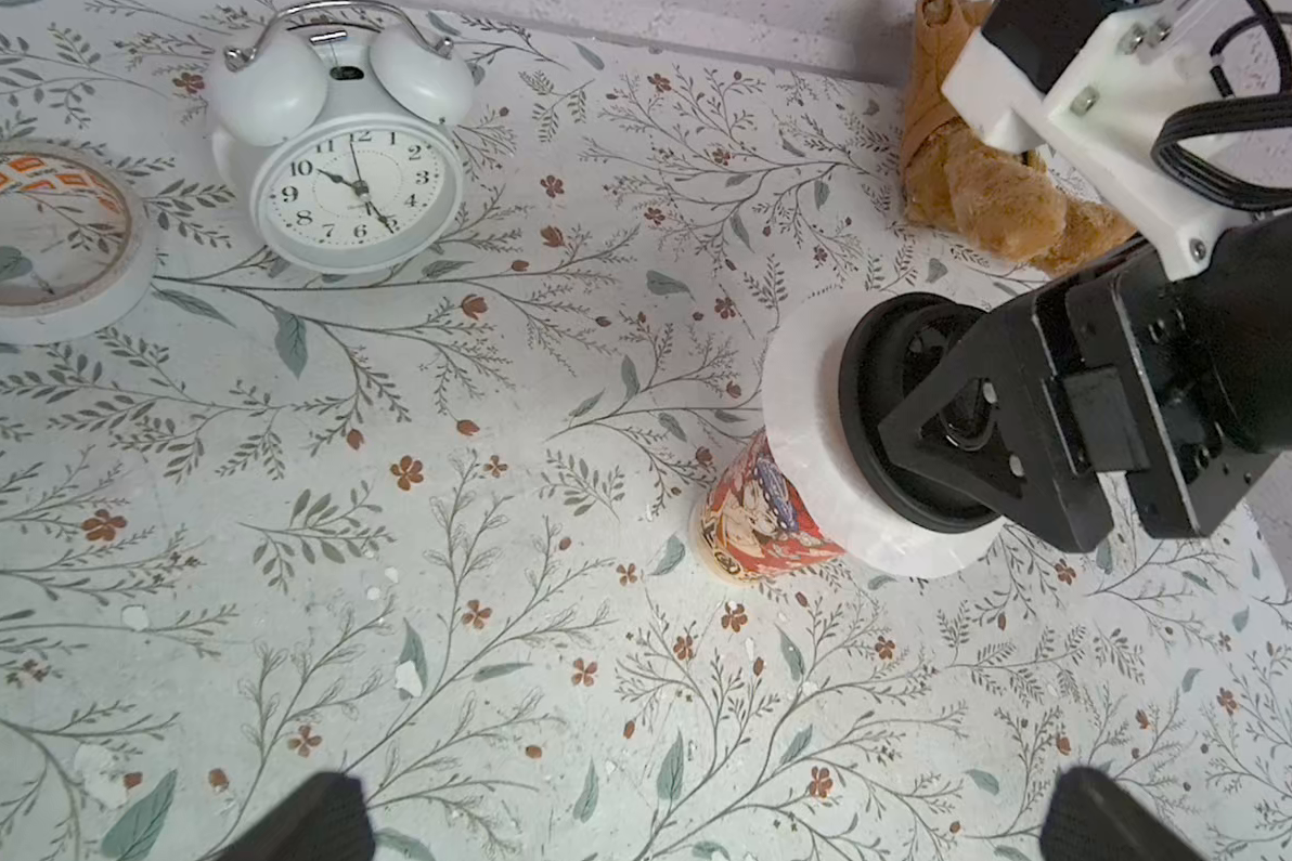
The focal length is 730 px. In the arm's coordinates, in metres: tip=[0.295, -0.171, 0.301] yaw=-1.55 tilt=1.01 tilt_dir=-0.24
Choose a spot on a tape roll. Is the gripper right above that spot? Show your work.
Tape roll: at (20, 235)
Spot straight below the gripper: (479, 807)
Offset right in the image ≈ -0.249 m
Offset up in the image ≈ 0.229 m
Image right, in the arm's axes = (cos(yaw), sin(yaw)) = (cos(-1.55), sin(-1.55)) = (0.021, -1.000)
Image up, in the arm's axes = (-sin(yaw), cos(yaw)) = (1.000, 0.021)
Move = offset right × image right + offset up × image up = -0.249 × (0.021, -1.000) + 0.229 × (1.000, 0.021) = (0.224, 0.254) m
Goal = tip + move = (0.295, -0.171) + (0.224, 0.254) = (0.519, 0.083) m
Distance to move = √(0.224² + 0.254²) = 0.339 m
Lined up (within 0.02 m)? 0.339 ≥ 0.02, so no
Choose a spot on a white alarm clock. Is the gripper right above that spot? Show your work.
White alarm clock: at (337, 100)
Spot straight below the gripper: (479, 807)
Offset right in the image ≈ -0.111 m
Offset up in the image ≈ 0.256 m
Image right, in the arm's axes = (cos(yaw), sin(yaw)) = (cos(-1.55), sin(-1.55)) = (0.021, -1.000)
Image up, in the arm's axes = (-sin(yaw), cos(yaw)) = (1.000, 0.021)
Move = offset right × image right + offset up × image up = -0.111 × (0.021, -1.000) + 0.256 × (1.000, 0.021) = (0.254, 0.116) m
Goal = tip + move = (0.295, -0.171) + (0.254, 0.116) = (0.549, -0.055) m
Distance to move = √(0.254² + 0.116²) = 0.279 m
Lined up (within 0.02 m)? 0.279 ≥ 0.02, so no
